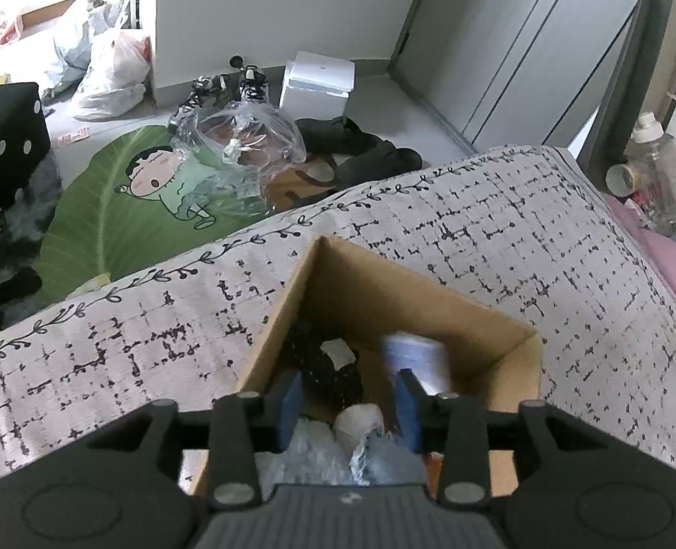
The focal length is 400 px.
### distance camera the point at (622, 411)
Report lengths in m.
0.307 m.

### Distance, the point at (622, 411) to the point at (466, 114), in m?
1.173 m.

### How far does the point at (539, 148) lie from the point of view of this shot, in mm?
523 mm.

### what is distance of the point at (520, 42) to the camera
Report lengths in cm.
94.9 cm.

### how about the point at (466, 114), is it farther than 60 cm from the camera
Yes.

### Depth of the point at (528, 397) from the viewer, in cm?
20.1 cm.

